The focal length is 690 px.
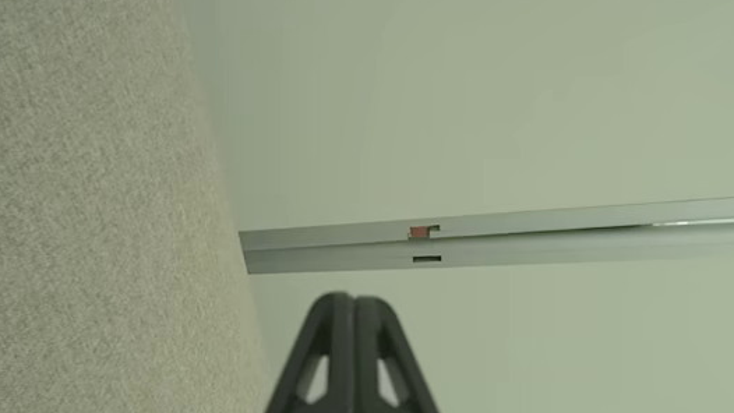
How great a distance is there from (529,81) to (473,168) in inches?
4.11

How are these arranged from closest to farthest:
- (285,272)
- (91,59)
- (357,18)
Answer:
(91,59) < (357,18) < (285,272)

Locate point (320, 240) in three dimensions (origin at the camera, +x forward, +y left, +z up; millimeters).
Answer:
(797, 53, -41)

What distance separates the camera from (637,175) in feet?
2.354

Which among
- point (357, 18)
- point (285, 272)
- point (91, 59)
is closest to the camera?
point (91, 59)

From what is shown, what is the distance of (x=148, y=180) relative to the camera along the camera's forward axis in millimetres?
293

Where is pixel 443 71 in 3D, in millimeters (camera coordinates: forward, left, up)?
(672, -72, 125)

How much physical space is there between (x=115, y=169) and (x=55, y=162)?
4.2 centimetres

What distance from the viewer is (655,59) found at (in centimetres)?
65.2

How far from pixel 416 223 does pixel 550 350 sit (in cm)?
24.7

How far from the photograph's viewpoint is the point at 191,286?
33.1 cm

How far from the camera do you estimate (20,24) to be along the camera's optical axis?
8.25 inches

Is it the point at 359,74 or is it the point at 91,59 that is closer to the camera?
the point at 91,59

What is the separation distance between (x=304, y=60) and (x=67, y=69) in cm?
45.3

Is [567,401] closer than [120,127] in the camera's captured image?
No

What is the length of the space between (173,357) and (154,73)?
128 mm

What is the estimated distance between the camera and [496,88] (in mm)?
678

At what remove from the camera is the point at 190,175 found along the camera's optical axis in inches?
13.68

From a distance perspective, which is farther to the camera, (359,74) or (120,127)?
(359,74)

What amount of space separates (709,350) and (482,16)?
0.494m

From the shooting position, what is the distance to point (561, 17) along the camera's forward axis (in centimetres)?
63.9

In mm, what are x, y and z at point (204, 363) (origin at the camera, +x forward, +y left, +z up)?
(333, 81, -79)

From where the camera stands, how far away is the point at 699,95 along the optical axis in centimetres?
66.7
